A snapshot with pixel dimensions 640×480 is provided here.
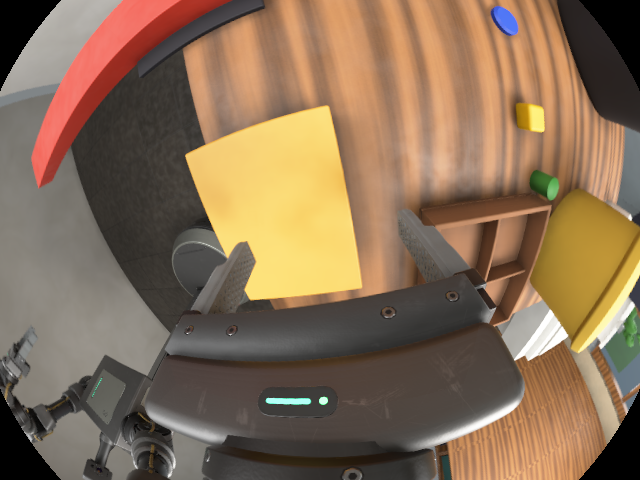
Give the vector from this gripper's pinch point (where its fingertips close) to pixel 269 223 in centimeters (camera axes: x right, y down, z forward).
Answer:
(-4.9, -1.4, 4.3)

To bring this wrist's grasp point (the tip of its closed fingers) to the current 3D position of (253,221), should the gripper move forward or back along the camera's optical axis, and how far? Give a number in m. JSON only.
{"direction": "forward", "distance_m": 0.043}

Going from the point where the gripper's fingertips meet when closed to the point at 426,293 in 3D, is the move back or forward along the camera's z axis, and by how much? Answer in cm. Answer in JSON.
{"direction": "back", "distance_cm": 9.4}

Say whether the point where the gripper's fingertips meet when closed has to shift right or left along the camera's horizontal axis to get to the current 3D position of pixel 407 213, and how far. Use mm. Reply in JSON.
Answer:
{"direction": "right", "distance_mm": 56}

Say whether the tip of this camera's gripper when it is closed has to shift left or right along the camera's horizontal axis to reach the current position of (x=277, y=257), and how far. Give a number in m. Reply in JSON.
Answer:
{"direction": "left", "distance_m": 0.045}

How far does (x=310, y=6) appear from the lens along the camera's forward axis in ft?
0.439

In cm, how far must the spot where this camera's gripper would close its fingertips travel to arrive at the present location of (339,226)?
4.5

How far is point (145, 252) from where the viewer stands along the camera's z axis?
132.3 centimetres

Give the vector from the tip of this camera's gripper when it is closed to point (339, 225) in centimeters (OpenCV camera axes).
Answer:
(1.6, -1.1, 4.0)

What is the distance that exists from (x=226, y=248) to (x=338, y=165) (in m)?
0.143

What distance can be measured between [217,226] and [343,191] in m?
0.130

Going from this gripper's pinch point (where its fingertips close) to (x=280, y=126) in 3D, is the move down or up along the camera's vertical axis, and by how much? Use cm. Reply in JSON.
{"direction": "up", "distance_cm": 8.9}

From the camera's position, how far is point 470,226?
25.1cm

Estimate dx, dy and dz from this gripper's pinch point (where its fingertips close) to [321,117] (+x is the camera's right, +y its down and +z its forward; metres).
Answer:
(0.000, -0.093, -0.007)

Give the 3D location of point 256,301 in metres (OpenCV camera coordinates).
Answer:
(-0.463, 0.448, 1.460)

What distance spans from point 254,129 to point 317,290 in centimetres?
17.6

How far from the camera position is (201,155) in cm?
16.3

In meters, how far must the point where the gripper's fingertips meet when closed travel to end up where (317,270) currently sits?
0.075

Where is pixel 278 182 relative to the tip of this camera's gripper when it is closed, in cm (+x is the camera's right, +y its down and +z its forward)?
(-3.7, -4.7, 2.2)

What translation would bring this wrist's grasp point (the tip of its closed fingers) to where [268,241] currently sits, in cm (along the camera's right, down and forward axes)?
(-5.2, 0.3, 5.3)
